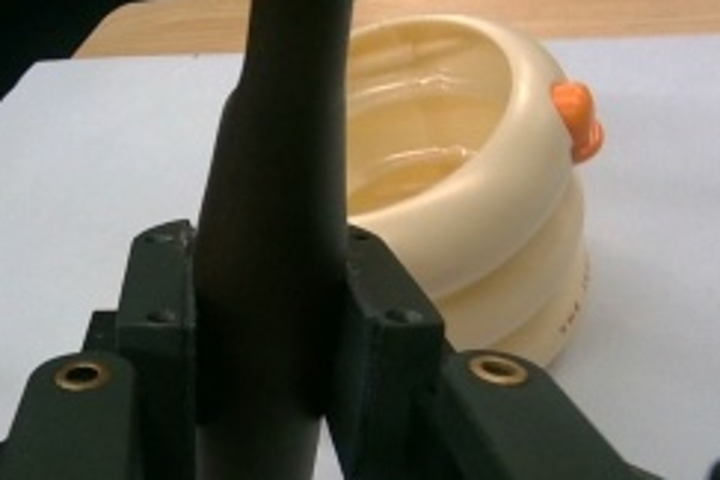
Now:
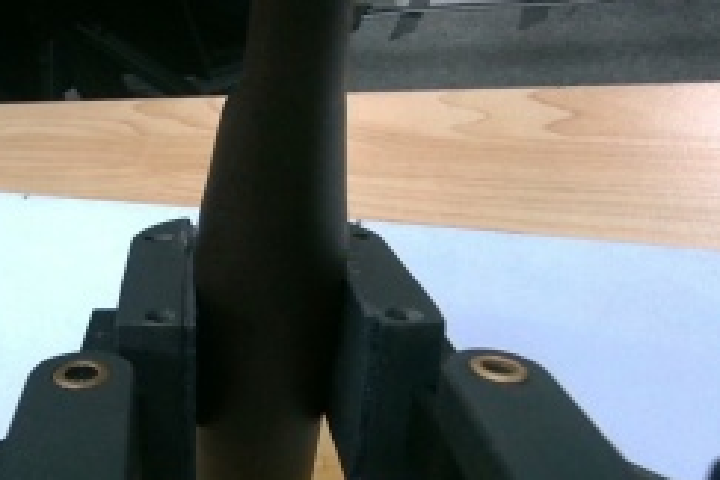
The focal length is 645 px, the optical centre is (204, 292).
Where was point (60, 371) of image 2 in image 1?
on the gripper
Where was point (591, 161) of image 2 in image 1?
out of view
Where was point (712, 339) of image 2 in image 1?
out of view
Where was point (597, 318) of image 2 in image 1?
[684, 87]
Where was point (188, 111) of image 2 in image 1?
out of view
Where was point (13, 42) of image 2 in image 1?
out of view
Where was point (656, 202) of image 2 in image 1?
out of view
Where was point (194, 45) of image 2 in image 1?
out of view
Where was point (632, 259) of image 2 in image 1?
out of view
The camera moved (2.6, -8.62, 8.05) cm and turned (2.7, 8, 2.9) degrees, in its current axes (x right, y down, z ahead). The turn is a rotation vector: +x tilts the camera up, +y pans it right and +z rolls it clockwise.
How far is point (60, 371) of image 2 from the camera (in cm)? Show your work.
Same point in image 1: it moves with the camera, so can't triangulate
Depth ≈ 7.8 cm
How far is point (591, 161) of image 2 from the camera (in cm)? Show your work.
Same point in image 1: out of view, so can't triangulate
Depth ≈ 26.1 cm
